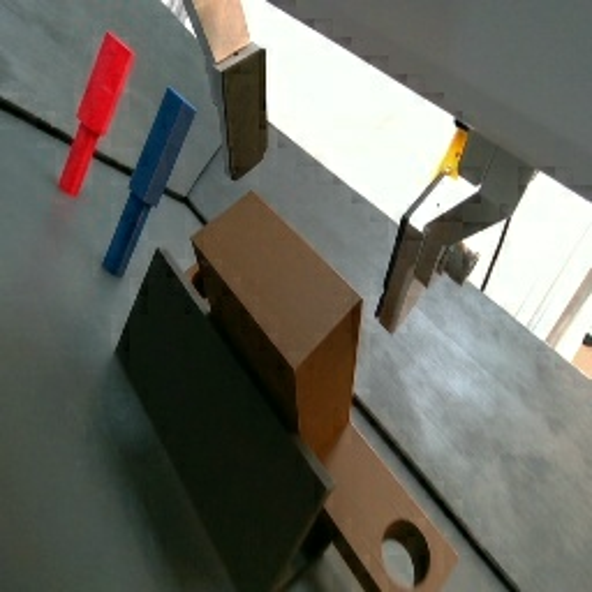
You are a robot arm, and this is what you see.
Query: What's the z-distance of point [477, 475] from the camera? Use inches. Just the number.
Result: 12.6
Query: Checking: how far is point [336, 294] from my camera right now? Use inches. Just the number.
Result: 4.7
Query: Determine whether point [292, 72] is positioned farther from the camera than point [553, 565].
Result: Yes.
Query: Distance of point [528, 239] from the lens? Use inches. Just the number.
Result: 18.8
